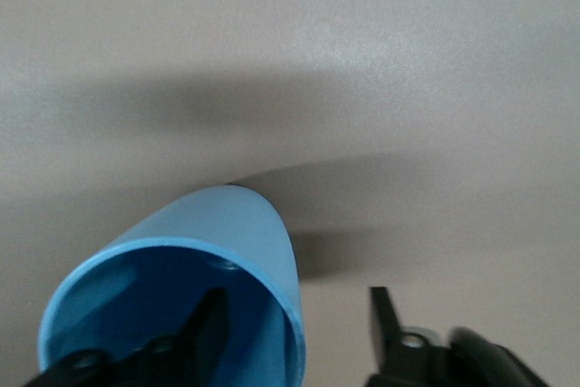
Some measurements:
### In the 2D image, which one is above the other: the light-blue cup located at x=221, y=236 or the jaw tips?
The light-blue cup located at x=221, y=236.

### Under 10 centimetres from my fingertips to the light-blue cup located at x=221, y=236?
Yes.

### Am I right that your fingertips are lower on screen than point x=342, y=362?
No.

